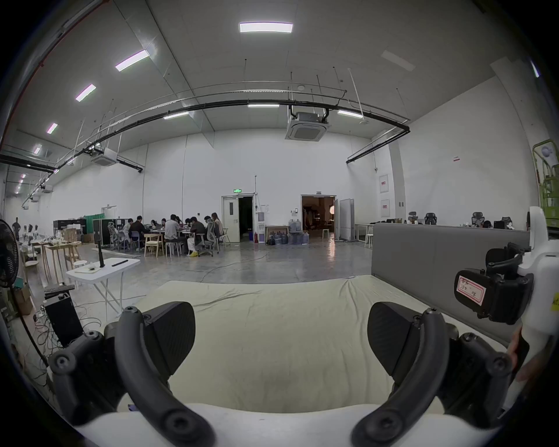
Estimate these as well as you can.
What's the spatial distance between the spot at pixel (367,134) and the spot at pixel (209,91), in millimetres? Approximately 7444 millimetres
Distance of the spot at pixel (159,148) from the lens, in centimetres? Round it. Approximately 653 centimetres
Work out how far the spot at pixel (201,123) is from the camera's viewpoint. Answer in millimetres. Approximately 5217 millimetres
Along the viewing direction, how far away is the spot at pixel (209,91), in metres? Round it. Approximately 3.91 metres
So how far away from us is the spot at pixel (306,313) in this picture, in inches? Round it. Approximately 35 inches
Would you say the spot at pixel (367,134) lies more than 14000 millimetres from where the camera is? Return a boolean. False
